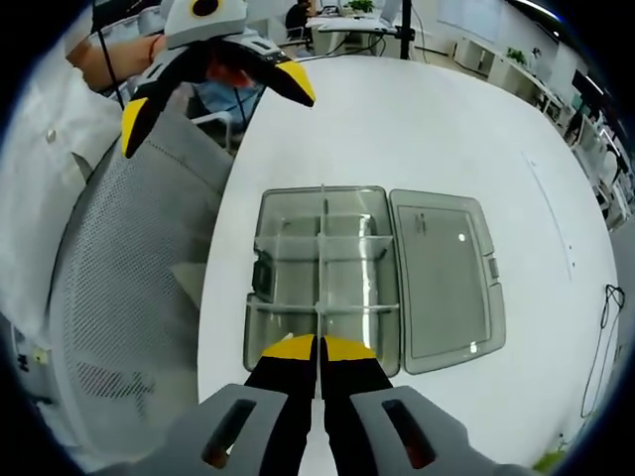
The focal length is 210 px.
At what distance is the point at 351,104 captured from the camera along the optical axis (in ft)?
1.054

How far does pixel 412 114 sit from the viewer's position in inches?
11.81

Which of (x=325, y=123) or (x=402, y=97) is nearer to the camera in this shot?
(x=325, y=123)

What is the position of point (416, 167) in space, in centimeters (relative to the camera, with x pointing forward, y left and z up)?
(24.6, -13.2, 10.1)

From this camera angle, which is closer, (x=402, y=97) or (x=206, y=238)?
(x=206, y=238)

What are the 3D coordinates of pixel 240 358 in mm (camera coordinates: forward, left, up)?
(173, 76, -114)

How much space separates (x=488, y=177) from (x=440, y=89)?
0.307 meters

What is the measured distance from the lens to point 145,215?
0.180m

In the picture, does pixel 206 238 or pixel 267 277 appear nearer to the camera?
pixel 267 277

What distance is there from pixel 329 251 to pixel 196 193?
0.648 ft

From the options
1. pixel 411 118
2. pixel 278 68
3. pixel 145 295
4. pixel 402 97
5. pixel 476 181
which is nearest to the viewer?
pixel 278 68

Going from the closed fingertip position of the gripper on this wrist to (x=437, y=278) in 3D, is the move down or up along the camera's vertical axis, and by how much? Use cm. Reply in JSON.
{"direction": "up", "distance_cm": 2.9}

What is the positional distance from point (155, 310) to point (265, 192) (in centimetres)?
18.2

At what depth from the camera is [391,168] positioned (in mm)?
248

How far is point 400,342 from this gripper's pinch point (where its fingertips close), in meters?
0.058

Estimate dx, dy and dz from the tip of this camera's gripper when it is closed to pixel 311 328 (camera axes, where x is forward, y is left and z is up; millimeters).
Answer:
(55, 10, -17)

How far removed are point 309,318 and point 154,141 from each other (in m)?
0.276

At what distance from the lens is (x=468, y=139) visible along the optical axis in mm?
268

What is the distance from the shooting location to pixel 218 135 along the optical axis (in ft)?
2.670

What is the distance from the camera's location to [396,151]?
10.29 inches

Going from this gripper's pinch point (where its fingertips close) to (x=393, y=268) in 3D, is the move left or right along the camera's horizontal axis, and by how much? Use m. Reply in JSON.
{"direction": "right", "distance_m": 0.057}

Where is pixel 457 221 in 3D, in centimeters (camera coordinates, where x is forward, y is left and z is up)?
(18.3, -14.6, 2.1)

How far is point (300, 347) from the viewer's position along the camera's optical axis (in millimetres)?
92

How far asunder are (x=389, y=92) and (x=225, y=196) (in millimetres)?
381

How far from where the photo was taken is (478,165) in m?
0.243

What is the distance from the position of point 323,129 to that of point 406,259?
0.773 ft

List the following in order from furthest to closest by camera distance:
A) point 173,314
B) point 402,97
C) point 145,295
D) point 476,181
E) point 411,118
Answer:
point 402,97 → point 411,118 → point 476,181 → point 173,314 → point 145,295
